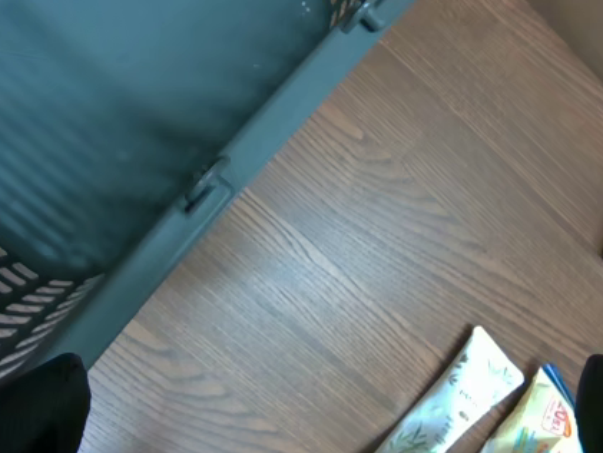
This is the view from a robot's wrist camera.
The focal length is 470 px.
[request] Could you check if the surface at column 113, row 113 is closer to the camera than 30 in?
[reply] yes
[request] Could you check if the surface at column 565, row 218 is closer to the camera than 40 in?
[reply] yes
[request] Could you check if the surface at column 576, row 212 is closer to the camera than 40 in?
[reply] yes
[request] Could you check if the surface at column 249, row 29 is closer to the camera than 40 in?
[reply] yes
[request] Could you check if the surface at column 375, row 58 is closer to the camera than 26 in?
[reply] yes
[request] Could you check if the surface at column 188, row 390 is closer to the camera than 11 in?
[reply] no
